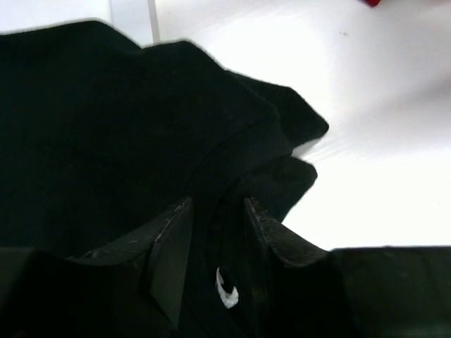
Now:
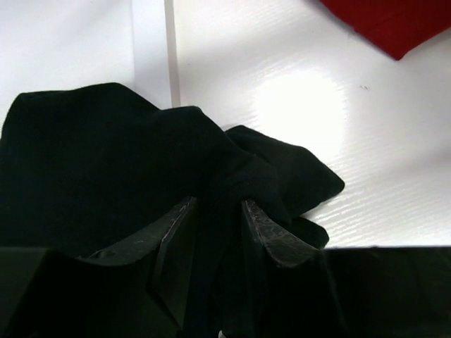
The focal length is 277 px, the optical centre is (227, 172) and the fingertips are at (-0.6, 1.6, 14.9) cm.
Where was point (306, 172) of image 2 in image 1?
[293, 115]
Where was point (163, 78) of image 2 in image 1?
[141, 11]
